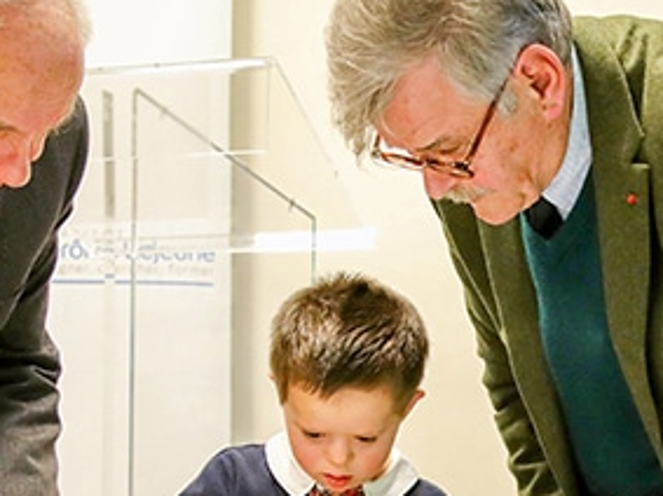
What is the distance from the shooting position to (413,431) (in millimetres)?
3469

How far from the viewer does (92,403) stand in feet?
8.00

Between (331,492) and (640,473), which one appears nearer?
(640,473)

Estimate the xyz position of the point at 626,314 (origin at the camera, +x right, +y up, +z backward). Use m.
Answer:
(0.25, -0.06, -1.42)

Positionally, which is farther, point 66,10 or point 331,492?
point 331,492

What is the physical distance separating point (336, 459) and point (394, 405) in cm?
11

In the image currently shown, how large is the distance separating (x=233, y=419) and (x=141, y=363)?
0.49m

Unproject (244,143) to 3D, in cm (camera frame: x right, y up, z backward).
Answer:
(-14, 17, -276)

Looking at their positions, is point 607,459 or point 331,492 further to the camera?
point 331,492

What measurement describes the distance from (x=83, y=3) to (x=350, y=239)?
1.85 m

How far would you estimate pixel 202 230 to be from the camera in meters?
2.71

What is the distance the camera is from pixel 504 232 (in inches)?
60.8

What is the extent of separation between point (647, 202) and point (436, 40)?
0.73ft

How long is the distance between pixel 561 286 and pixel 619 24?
259mm

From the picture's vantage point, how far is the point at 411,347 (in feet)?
7.60

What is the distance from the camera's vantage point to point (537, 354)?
1.53m

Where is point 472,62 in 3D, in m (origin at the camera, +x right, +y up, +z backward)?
(0.12, 0.16, -1.41)

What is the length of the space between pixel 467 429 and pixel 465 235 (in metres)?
1.82

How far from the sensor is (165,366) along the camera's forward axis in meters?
2.66

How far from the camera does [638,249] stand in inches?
55.6

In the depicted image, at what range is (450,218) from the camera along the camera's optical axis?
1648mm
